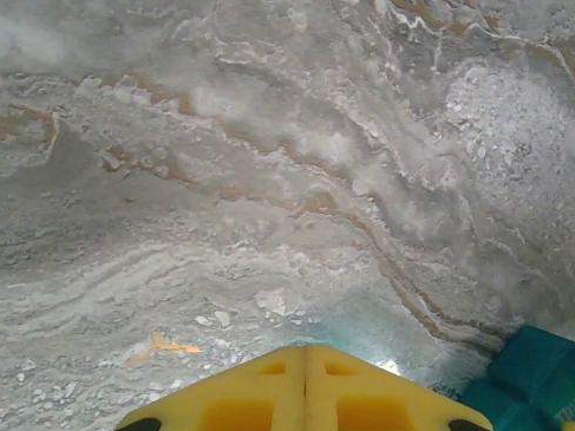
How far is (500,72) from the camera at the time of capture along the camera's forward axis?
16.5 centimetres

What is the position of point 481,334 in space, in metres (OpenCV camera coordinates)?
(0.074, 0.045, 0.175)

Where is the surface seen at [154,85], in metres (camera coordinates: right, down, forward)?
(-0.037, -0.036, 0.126)

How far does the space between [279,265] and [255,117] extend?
0.046 meters

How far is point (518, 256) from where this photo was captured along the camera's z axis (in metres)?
0.177

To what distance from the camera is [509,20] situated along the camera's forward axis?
0.164 m

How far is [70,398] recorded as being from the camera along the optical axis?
0.128 meters

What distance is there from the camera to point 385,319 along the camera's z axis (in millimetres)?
160

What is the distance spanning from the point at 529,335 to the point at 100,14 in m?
0.181

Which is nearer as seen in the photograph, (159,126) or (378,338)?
(159,126)

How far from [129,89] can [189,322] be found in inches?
2.68

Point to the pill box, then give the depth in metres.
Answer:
(538, 385), 0.158 metres

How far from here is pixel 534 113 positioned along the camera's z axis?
0.566 feet

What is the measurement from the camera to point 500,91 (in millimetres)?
166

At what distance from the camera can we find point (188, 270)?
135 mm

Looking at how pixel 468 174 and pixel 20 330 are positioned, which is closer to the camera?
pixel 20 330

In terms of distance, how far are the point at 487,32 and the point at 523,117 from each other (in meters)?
0.035

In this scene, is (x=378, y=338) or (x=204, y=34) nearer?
(x=204, y=34)
